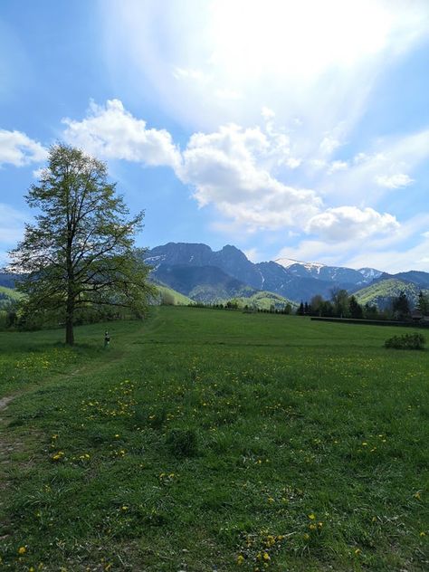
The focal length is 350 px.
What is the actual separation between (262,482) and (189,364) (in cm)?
1496

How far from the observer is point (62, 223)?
112 feet

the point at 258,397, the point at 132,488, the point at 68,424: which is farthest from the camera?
the point at 258,397

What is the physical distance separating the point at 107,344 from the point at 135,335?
19.3 meters

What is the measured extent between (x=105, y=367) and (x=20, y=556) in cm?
1942

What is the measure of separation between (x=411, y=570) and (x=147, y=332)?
5888 centimetres

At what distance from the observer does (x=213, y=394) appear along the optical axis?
46.7 feet

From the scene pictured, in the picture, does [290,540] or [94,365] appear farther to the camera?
[94,365]

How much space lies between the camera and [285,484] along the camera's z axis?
7.46m

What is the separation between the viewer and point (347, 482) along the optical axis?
24.8ft

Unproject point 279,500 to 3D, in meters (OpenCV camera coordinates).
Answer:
(1.24, 4.13, 6.79)

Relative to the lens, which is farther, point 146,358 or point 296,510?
point 146,358

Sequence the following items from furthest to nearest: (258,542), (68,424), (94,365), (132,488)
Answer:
(94,365) > (68,424) > (132,488) > (258,542)

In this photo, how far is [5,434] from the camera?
1027cm

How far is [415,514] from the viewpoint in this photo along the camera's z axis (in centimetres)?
651

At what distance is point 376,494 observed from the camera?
7.04 m

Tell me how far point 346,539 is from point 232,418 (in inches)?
232

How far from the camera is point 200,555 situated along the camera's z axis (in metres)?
5.39

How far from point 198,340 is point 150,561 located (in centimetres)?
4412

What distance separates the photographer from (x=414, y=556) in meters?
5.48

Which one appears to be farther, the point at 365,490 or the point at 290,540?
the point at 365,490

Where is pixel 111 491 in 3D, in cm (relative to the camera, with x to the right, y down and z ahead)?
(-203, 408, 699)

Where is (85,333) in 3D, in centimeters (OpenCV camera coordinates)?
(-2294, 845, 6278)
